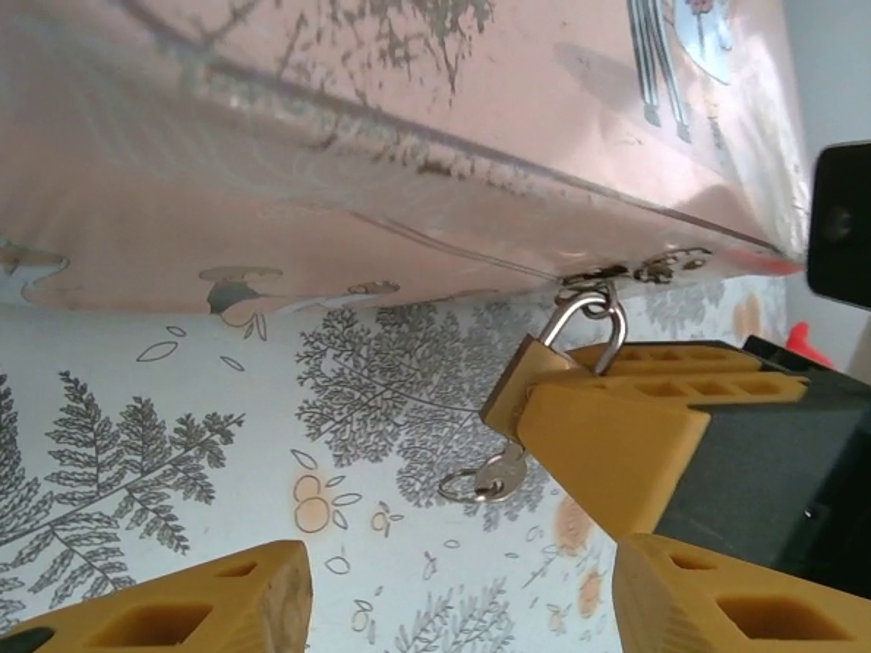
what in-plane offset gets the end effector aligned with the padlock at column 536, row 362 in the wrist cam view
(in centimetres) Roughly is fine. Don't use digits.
right by two centimetres, then up by one centimetre
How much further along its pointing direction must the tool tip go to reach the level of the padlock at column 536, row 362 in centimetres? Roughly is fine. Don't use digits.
six centimetres
